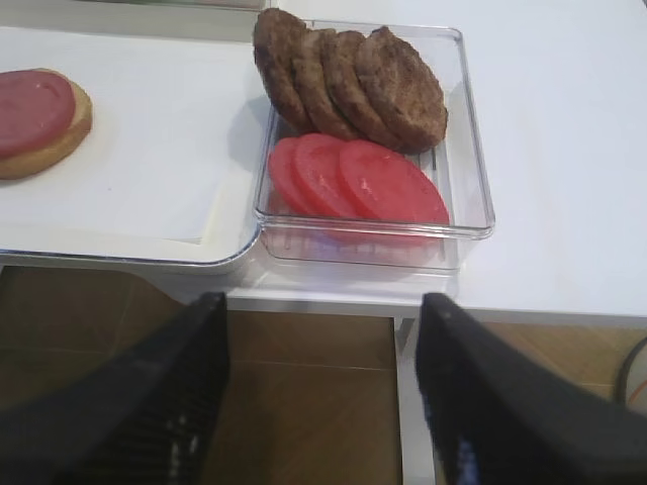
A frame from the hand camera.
Q: Forward gap along the gripper's pointing direction between gripper tips and the tomato slice near (385, 186)?
A: about 18.4 centimetres
Q: Horizontal alignment with the tomato slice near (385, 186) requires moving which way, left or right?
A: right
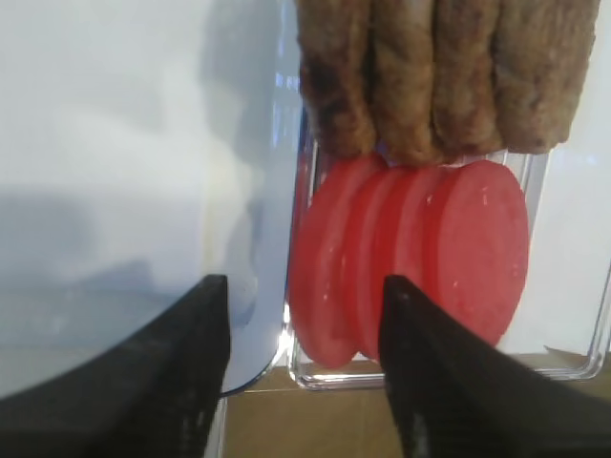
Q: Forward gap along the gripper's pointing direction between gripper tips and the tomato slice near (315, 298)?
A: about 2.2 centimetres
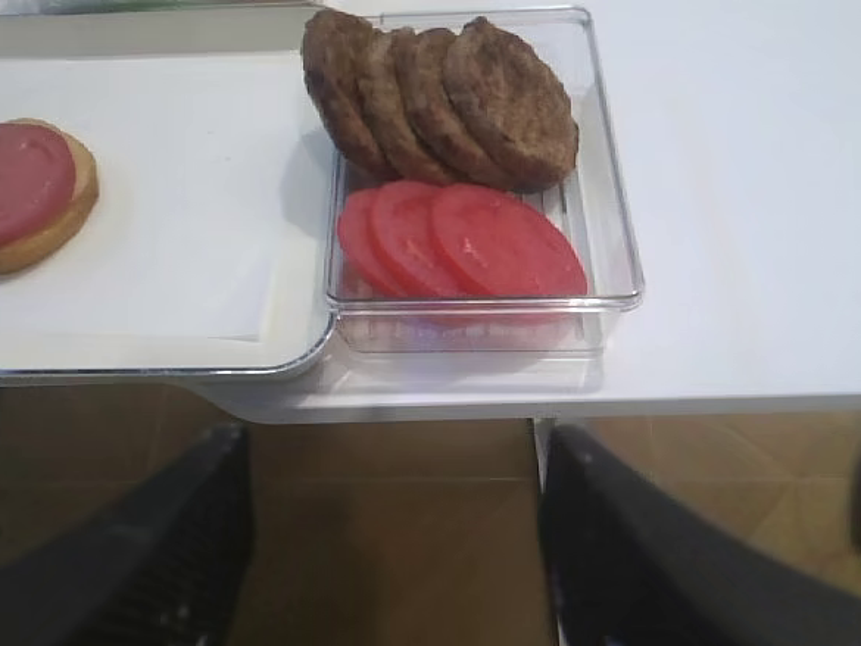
Q: Forward gap along the gripper's pointing direction between gripper tips and the tomato slice near (502, 249)?
A: about 21.4 centimetres
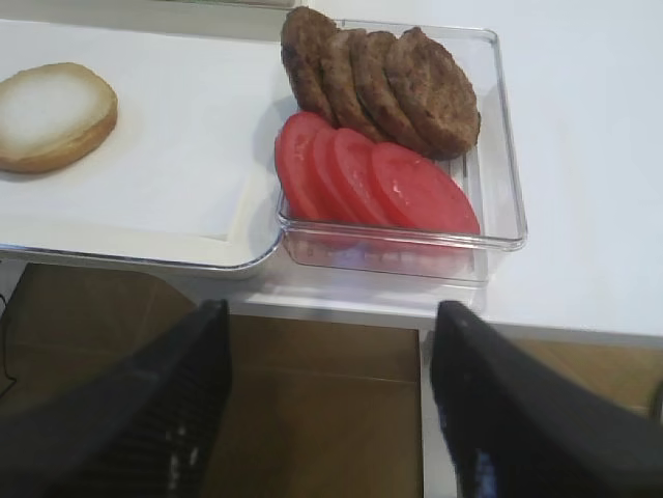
Q: Forward gap along the gripper's pointing direction between gripper tips and the tomato slice near (350, 147)?
A: about 18.9 centimetres
